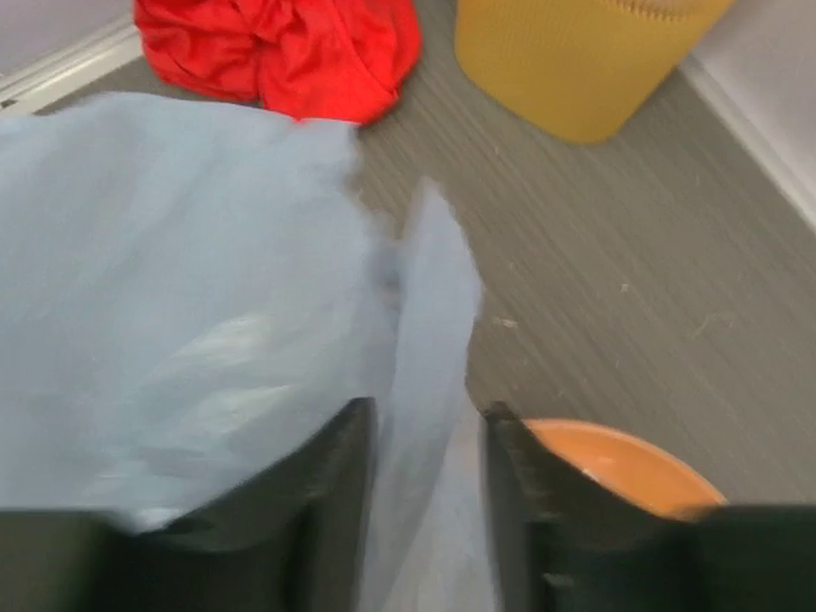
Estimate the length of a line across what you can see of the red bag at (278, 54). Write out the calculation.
Physical size ≈ 26.1 cm
Edge pixels: (145, 54), (418, 54)
Size in pixels = 418 - 145 = 273 px
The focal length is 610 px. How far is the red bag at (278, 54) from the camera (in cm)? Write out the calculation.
Distance from the camera = focal length * physical size / size in pixels = 610 * 26.1 / 273 = 58.3 cm
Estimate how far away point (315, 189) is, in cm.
17.0
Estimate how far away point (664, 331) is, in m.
0.587
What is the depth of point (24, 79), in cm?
59.7
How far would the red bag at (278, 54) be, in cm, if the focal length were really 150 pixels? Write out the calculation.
Distance from the camera = focal length * physical size / size in pixels = 150 * 26.1 / 273 = 14.3 cm
